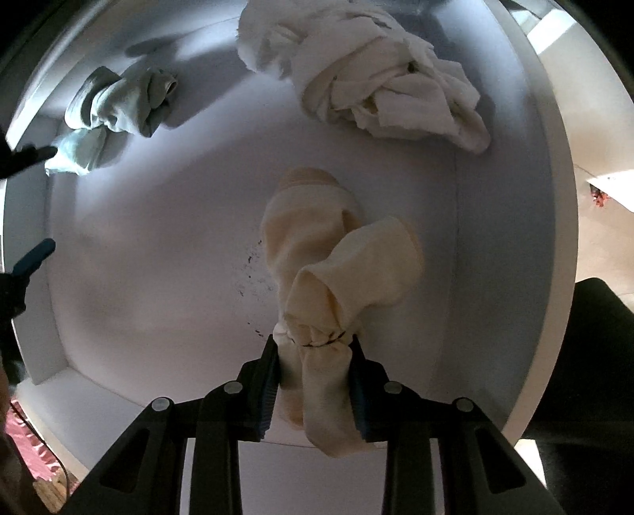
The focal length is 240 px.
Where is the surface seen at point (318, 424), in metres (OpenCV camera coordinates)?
(0.003, 0.065, 0.093)

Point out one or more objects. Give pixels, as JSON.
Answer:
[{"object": "white drawer floor", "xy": [159, 258]}]

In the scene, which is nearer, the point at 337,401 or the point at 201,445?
the point at 201,445

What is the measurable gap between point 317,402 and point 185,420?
0.054 meters

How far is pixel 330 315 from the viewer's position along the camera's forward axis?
0.312 feet

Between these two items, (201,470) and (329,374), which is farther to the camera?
(329,374)

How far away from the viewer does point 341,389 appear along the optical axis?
3.74 inches

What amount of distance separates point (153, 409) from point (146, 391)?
17.5cm

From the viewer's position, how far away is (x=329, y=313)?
3.75 inches

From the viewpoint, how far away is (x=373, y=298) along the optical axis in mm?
93

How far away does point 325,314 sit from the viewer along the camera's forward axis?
0.095 meters

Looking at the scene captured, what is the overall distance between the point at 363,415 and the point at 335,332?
0.037 m

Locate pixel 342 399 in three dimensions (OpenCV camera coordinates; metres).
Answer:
(0.013, 0.053, 0.095)

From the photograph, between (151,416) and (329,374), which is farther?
(329,374)

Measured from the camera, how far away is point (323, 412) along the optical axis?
93 mm

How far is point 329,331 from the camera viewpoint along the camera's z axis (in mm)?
96

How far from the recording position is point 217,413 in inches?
2.54

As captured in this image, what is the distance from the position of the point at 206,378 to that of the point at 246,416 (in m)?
0.121
